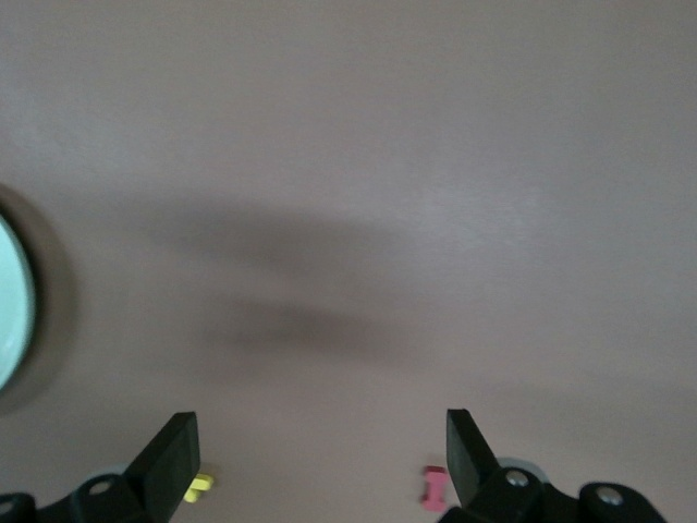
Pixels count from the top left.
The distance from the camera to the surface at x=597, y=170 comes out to 11.6 in.
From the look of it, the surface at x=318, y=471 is 12.9 in from the camera.
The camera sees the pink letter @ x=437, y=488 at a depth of 12.4 in.
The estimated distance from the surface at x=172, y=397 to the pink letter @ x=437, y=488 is 8.5 in.
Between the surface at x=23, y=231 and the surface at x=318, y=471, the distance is 11.5 in.
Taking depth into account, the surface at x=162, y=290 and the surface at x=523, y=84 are 11.9 in apart.
